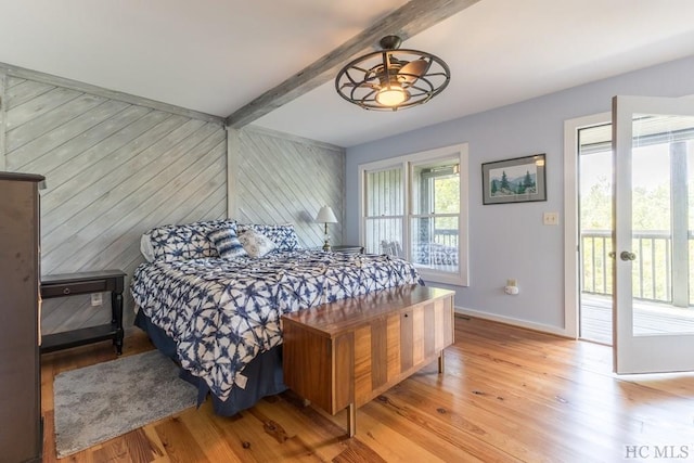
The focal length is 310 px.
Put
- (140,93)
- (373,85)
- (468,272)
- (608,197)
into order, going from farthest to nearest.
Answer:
1. (608,197)
2. (468,272)
3. (140,93)
4. (373,85)

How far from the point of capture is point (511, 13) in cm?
190

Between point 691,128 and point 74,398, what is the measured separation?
4.50 m

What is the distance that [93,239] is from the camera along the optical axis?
2.92 meters

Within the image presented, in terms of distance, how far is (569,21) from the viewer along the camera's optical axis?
198 cm

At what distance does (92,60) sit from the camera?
243 cm

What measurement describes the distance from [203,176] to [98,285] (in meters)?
1.56

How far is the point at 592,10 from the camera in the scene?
1874mm

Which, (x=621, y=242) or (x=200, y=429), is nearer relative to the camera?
(x=200, y=429)

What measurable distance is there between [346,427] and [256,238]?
2.08 metres

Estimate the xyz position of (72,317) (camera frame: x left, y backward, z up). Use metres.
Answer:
(2.47, -2.80, -0.77)

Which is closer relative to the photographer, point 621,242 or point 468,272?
point 621,242

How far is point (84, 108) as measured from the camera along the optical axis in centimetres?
286

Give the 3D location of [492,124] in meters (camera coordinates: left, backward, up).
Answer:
(-1.63, -3.47, 1.20)

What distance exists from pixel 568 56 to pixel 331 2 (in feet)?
6.20

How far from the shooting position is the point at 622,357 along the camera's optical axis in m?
2.18

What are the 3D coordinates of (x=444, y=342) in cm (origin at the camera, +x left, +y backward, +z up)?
(-70, -226, -80)

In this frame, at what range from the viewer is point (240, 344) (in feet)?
5.38

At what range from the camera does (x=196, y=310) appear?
176 centimetres

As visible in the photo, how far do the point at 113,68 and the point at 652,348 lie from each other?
15.2 feet

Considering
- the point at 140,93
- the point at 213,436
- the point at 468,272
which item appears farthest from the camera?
the point at 468,272

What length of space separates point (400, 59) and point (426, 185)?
2.17 metres

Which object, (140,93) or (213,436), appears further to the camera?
(140,93)
